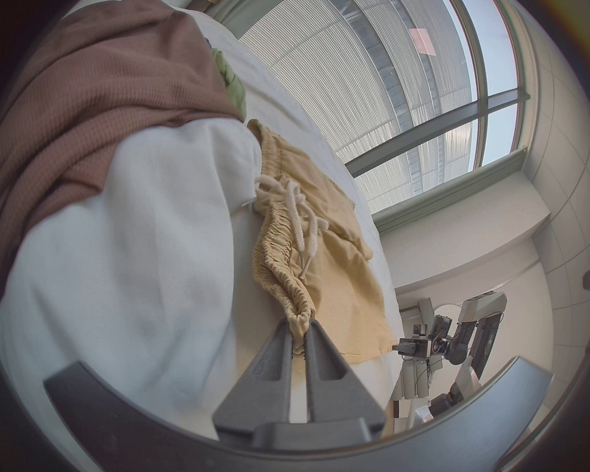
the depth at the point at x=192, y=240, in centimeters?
7.0 cm
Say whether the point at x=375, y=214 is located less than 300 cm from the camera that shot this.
yes
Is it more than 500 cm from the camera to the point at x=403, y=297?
no
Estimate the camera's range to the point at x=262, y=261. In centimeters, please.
11.6 cm
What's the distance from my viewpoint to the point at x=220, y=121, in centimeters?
10.4 cm
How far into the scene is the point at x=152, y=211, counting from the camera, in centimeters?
5.4 cm
